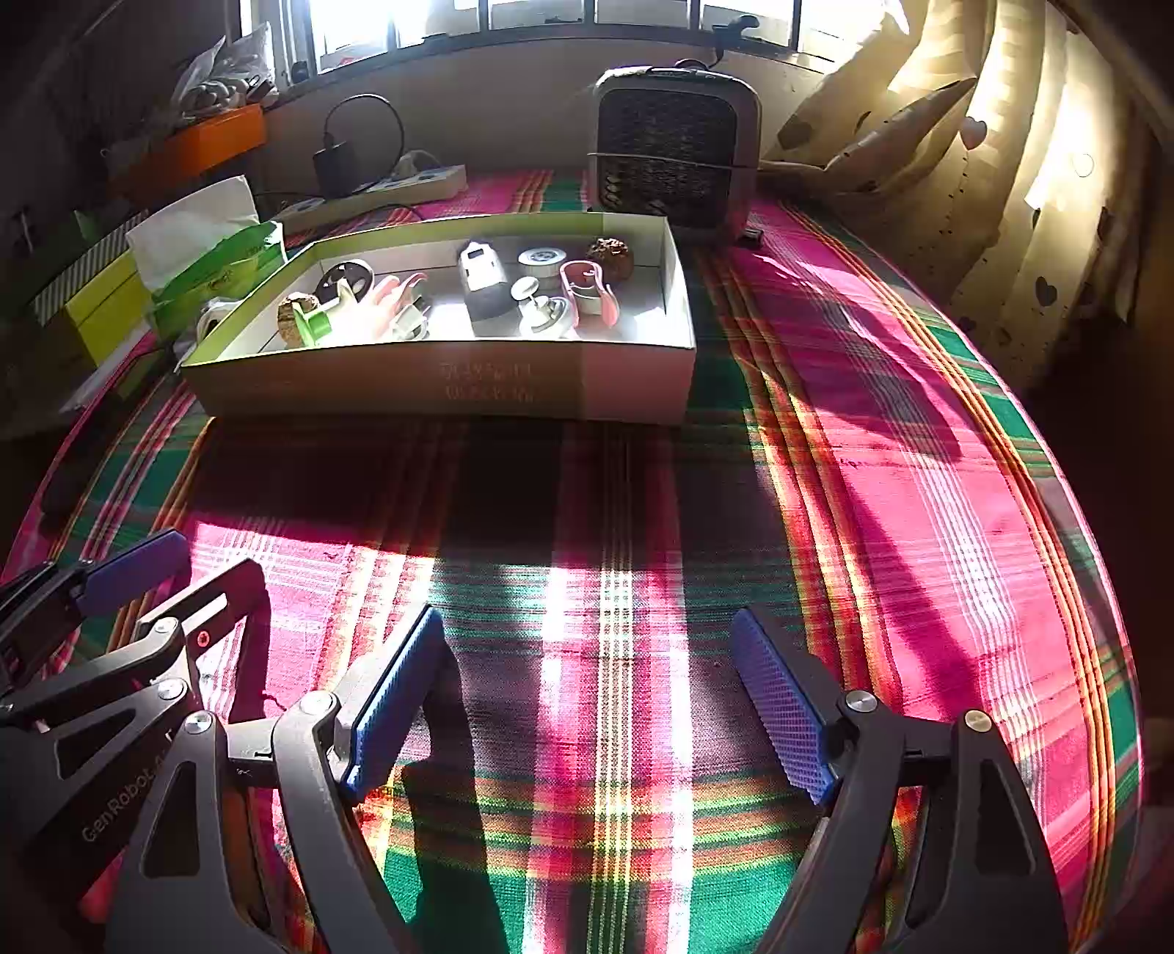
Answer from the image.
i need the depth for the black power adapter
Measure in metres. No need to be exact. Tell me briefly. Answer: It's about 0.36 m away.
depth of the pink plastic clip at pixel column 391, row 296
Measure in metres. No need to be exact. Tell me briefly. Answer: 0.21 m, roughly.
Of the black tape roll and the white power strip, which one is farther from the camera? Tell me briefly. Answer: My answer is the white power strip.
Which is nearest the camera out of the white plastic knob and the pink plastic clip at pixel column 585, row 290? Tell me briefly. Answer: The white plastic knob sits closer.
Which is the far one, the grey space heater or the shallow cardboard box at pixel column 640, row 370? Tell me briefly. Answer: My answer is the grey space heater.
